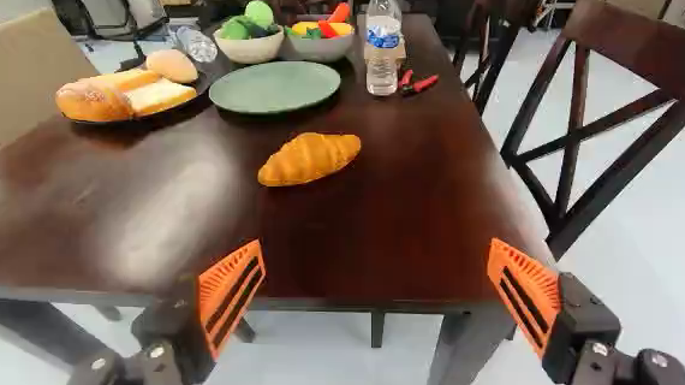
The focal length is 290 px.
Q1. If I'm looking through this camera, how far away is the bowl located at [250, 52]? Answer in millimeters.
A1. about 666 mm

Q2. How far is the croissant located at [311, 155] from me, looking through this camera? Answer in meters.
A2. about 0.353 m

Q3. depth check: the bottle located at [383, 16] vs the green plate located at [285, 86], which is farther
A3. the green plate

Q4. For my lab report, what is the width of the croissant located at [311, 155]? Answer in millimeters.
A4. about 60 mm

